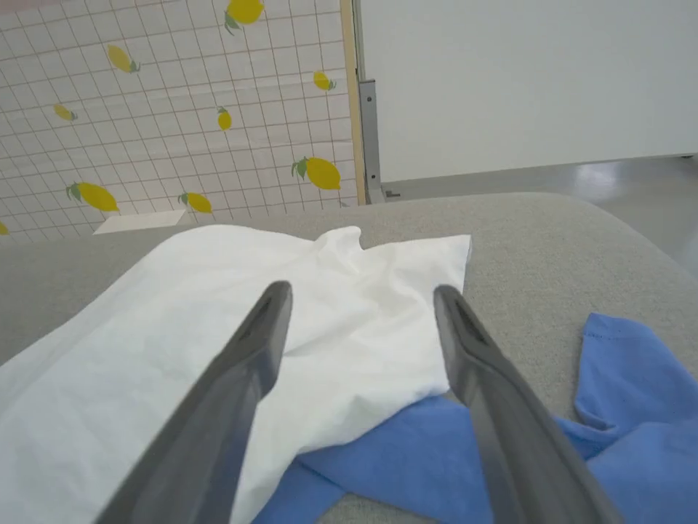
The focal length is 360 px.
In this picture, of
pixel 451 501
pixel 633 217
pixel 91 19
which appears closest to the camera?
pixel 451 501

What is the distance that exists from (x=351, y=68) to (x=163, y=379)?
74.2 centimetres

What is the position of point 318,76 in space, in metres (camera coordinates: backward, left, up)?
(-0.762, 0.063, 0.397)

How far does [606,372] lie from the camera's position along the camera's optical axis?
0.726ft

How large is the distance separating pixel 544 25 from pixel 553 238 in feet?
2.603

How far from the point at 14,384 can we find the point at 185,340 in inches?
3.88

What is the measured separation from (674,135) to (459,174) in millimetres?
622

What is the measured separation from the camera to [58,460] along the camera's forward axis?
17.0 centimetres

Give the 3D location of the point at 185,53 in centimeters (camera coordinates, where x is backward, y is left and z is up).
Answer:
(-72.8, 33.6, 42.9)

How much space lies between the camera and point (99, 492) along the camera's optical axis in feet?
0.547

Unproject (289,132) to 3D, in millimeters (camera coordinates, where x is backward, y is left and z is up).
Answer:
(-831, 137, 301)

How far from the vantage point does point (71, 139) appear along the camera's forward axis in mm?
826

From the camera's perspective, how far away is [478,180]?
1.115 metres

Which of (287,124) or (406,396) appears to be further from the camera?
(287,124)

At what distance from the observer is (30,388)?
7.31 inches

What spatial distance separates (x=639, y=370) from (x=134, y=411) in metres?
0.294

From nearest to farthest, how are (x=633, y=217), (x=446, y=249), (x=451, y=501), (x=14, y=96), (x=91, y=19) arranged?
(x=451, y=501)
(x=446, y=249)
(x=91, y=19)
(x=14, y=96)
(x=633, y=217)

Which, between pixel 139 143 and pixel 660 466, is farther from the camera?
pixel 139 143

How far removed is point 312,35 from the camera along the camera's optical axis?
2.349ft

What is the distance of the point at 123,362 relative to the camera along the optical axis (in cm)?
19.7

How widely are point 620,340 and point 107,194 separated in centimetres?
107.3

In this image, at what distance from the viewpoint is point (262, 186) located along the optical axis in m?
0.913

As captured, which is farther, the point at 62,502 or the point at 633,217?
the point at 633,217
